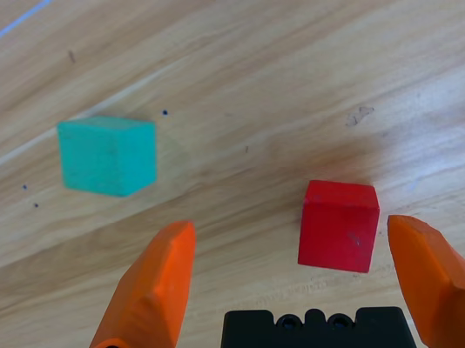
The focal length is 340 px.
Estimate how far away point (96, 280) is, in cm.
28.4
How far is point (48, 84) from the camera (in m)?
0.230
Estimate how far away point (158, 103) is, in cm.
22.1
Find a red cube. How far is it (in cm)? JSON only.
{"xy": [340, 227], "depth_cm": 18.3}
